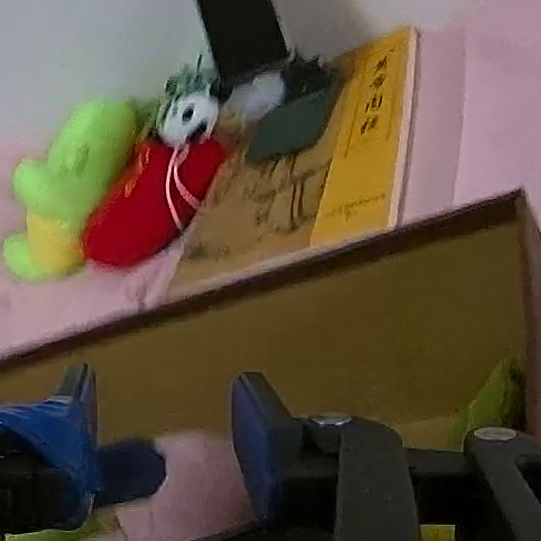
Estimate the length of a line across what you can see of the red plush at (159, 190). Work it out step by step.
True size ≈ 12.1 cm
Edge pixels: (109, 266), (190, 145)
Size in pixels = sqrt((190 - 109)^2 + (266 - 145)^2) = 146 px
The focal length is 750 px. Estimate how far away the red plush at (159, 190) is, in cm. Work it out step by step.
Distance = focal length * true size / size in pixels = 750 * 12.1 / 146 = 62.2 cm
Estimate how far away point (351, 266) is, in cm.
26.9
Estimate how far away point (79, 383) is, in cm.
12.5
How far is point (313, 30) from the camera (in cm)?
63.0
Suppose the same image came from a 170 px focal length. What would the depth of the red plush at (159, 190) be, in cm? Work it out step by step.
Distance = focal length * true size / size in pixels = 170 * 12.1 / 146 = 14.1 cm
